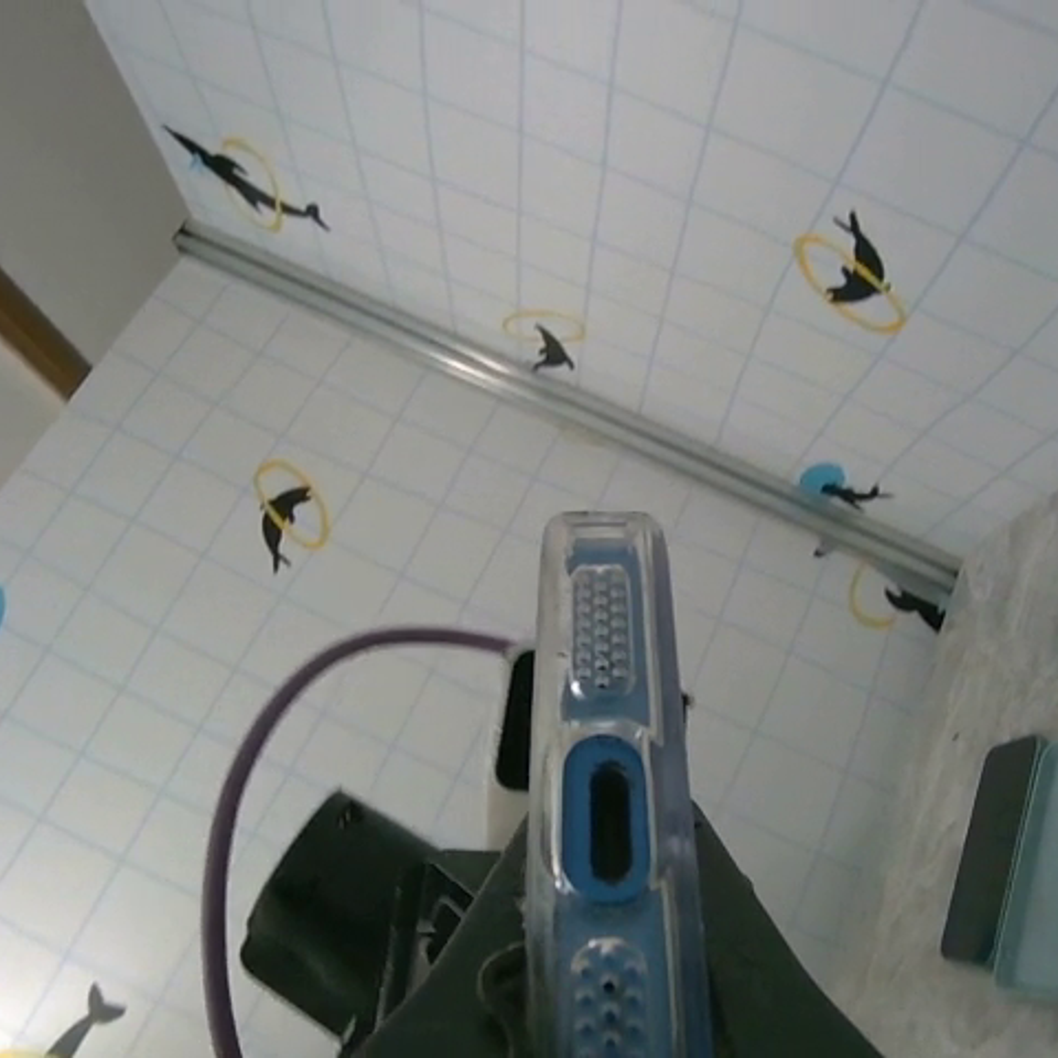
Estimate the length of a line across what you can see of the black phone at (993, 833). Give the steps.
Actual size ≈ 14.4 cm
Endpoints: (963, 961), (1016, 740)
Size in pixels = √((1016 - 963)² + (961 - 740)²) = 227 px
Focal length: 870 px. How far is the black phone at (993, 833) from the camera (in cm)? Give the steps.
Distance = focal length · actual size / size in pixels = 870 · 14.4 / 227 = 55.2 cm
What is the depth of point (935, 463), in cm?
79.3
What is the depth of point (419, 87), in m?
0.656
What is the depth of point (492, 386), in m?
0.961
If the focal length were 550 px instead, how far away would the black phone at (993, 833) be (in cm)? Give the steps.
Distance = focal length · actual size / size in pixels = 550 · 14.4 / 227 = 34.9 cm
